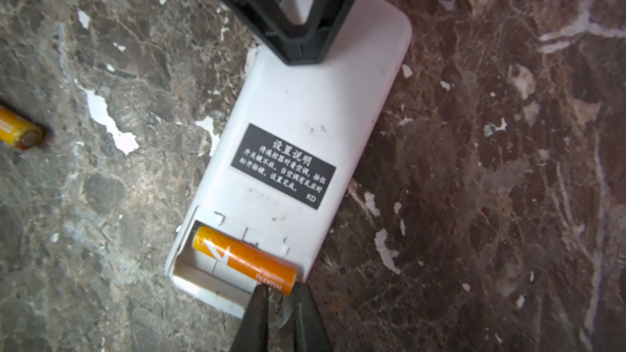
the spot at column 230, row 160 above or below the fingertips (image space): above
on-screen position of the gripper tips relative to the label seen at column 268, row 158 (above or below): below
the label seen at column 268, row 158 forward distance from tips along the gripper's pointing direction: 2.1 cm
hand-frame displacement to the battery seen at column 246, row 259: left 1.1 cm, then up 1.5 cm, then forward 0.4 cm
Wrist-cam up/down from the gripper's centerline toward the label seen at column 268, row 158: up
